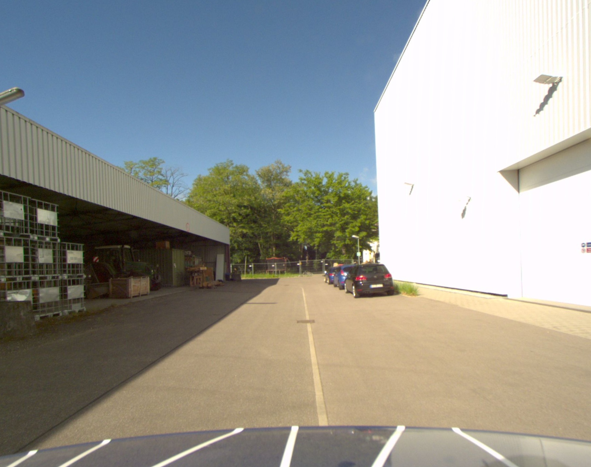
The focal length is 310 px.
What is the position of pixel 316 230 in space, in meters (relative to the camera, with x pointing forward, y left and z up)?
(50.85, -3.33, 0.42)

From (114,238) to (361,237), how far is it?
28.4 m

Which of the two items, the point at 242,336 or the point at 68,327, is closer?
the point at 242,336

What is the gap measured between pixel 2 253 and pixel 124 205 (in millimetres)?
5191

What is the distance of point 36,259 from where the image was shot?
28.9 feet

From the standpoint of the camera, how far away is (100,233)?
2683 centimetres

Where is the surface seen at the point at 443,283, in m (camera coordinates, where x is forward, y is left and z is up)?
(15.08, -7.20, -2.45)

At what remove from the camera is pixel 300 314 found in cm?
1083

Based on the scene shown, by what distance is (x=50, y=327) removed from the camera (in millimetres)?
8537

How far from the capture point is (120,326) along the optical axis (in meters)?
8.62

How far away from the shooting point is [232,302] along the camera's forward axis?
13828 millimetres

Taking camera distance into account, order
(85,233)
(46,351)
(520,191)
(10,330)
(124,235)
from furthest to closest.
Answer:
(124,235)
(85,233)
(520,191)
(10,330)
(46,351)

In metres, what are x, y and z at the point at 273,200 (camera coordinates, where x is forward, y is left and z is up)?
(50.83, 3.46, 5.15)

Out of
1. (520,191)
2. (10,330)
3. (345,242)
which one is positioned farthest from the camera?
(345,242)

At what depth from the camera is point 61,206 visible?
17.4 metres

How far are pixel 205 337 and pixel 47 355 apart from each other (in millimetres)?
2989

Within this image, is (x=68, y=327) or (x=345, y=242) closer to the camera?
(x=68, y=327)

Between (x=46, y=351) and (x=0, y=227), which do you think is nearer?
(x=46, y=351)

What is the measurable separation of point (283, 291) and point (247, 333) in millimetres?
12368

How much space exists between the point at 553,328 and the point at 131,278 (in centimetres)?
1758

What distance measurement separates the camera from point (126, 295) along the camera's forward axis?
48.3 ft

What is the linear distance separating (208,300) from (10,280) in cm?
749

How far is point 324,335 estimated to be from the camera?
7405 millimetres
